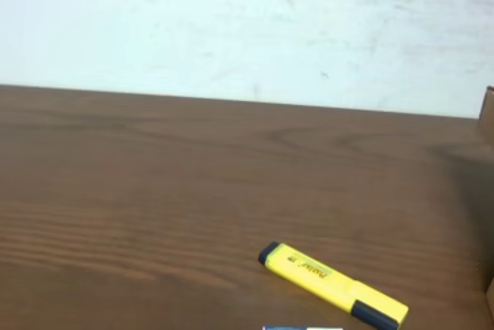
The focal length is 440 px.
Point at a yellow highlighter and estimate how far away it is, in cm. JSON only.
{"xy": [351, 295], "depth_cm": 30.8}
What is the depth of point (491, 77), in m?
0.56
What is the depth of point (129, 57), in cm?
59.3
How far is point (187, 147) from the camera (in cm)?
50.1
